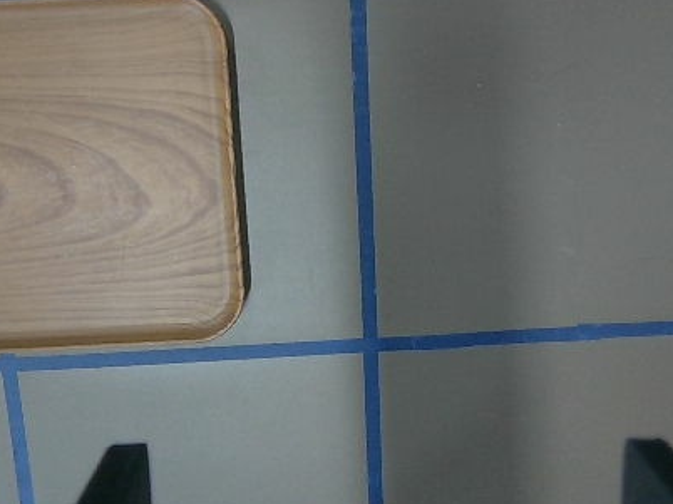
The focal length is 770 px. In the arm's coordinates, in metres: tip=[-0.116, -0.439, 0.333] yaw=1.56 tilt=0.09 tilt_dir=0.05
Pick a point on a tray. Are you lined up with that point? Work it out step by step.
Tray: at (9, 169)
Spot straight below the gripper: (337, 169)
Offset right in the image ~ -0.206 m
Offset up in the image ~ 0.004 m
Image right, in the arm's axes = (cos(yaw), sin(yaw)) = (cos(1.56), sin(1.56)) = (0.011, 1.000)
Image up, in the arm's axes = (-sin(yaw), cos(yaw)) = (-1.000, 0.011)
Move = offset right * image right + offset up * image up = -0.206 * (0.011, 1.000) + 0.004 * (-1.000, 0.011) = (-0.006, -0.206) m
Goal = tip + move = (-0.116, -0.439) + (-0.006, -0.206) = (-0.122, -0.645) m
Distance to move = sqrt((-0.006)**2 + (-0.206)**2) = 0.206 m
Lined up (within 0.02 m)? 0.206 >= 0.02, so no
